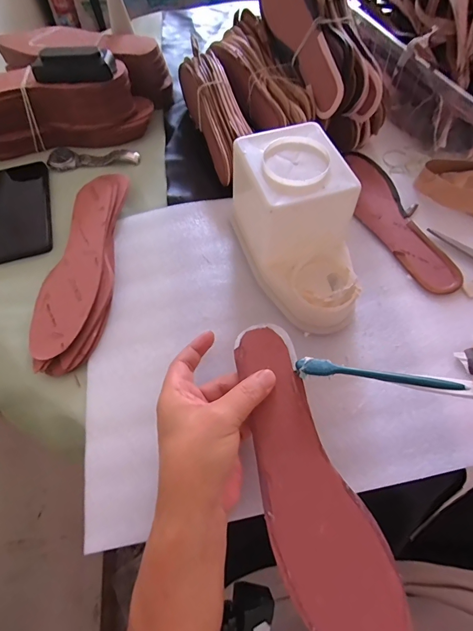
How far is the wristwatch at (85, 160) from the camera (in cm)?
55.2
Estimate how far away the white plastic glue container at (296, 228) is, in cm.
39.1
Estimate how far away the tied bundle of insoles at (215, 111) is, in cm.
52.6
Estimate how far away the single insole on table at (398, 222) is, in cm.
47.3
